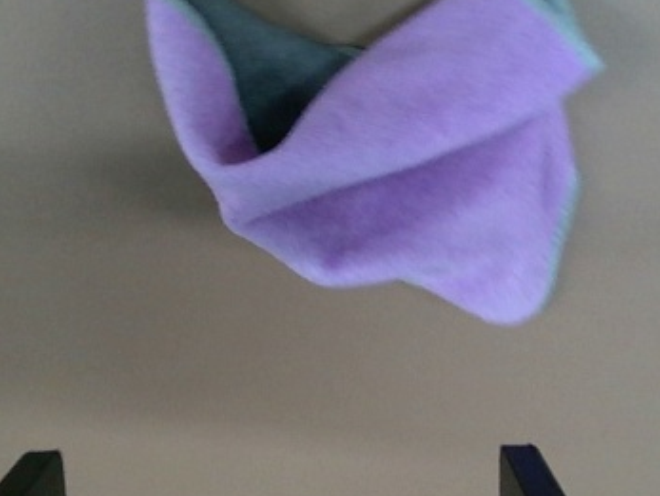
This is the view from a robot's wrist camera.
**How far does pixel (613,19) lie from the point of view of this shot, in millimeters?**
270 mm

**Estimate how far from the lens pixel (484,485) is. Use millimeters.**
379 mm

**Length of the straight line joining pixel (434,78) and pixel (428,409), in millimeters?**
177 mm

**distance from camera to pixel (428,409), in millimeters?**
361 mm

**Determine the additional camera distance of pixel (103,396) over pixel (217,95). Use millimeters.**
122 mm

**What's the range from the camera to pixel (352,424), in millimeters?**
370 mm

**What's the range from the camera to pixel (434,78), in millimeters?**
247 mm

